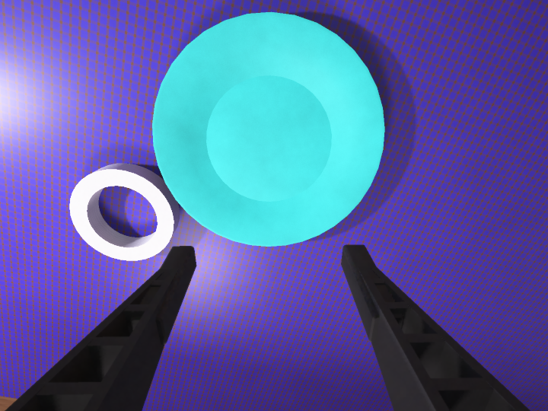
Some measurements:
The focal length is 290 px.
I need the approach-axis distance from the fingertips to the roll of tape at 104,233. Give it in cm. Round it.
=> roughly 20 cm
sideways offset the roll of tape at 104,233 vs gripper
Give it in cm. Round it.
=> left 19 cm
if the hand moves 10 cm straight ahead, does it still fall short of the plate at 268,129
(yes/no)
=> yes
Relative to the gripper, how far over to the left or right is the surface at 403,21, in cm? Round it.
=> right 13 cm
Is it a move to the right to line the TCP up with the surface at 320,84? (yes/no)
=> yes
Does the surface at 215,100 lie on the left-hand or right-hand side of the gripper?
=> left
